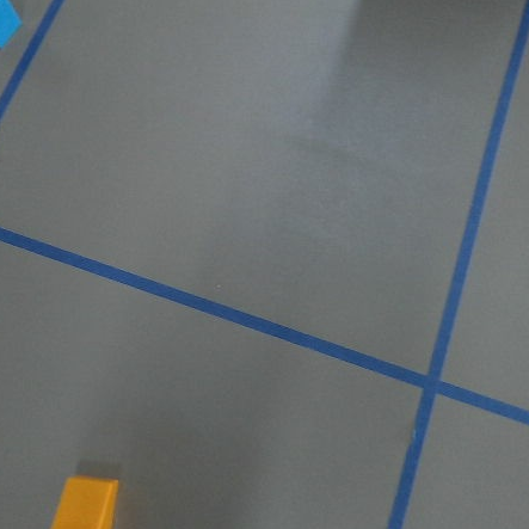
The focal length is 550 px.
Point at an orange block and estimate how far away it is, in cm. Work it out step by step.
Pixel: (82, 522)
Opposite edges: (56, 512), (112, 520)
Apparent size = sqrt((112 - 56)^2 + (520 - 512)^2) = 57 px
Physical size: about 3.7 cm
Distance = focal length * physical size / apparent size = 550 * 3.7 / 57 = 35.7 cm
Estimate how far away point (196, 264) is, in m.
0.433
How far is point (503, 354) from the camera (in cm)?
41.8
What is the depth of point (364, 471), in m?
0.395
